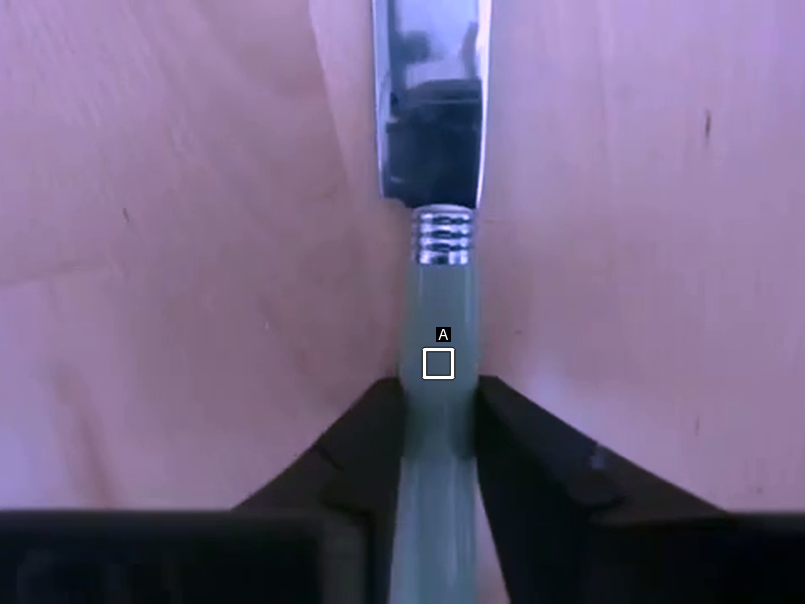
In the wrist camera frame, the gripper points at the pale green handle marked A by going up.
